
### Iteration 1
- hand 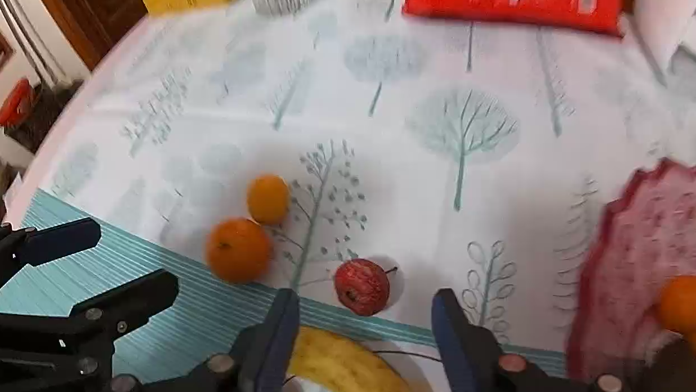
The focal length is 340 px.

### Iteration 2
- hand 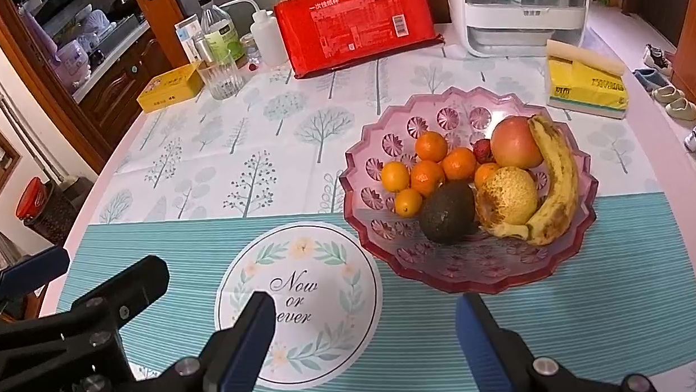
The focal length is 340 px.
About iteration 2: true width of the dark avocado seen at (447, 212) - 5.9 cm.
